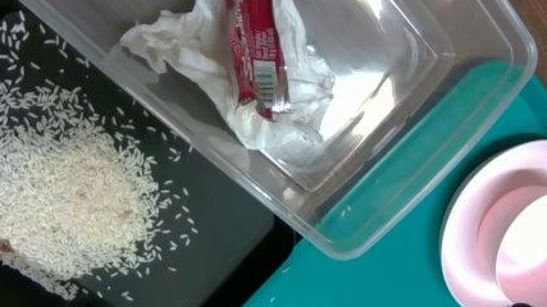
How far off is the spot at pixel (172, 54) from whoever took this picture? Answer in cm. -> The camera is 27.1cm from the spot at pixel (172, 54).
How far off is the spot at pixel (473, 220) from whoever took this picture? Answer in cm. -> The camera is 37.6cm from the spot at pixel (473, 220).
How far off is the spot at pixel (470, 28) from whoever took this picture? Answer in cm. -> The camera is 28.1cm from the spot at pixel (470, 28).
How far off is the spot at pixel (201, 182) from whoever took this picture? Answer in cm. -> The camera is 34.2cm from the spot at pixel (201, 182).
How far off is the spot at pixel (433, 31) from whoever took this picture? Answer in cm. -> The camera is 32.9cm from the spot at pixel (433, 31).
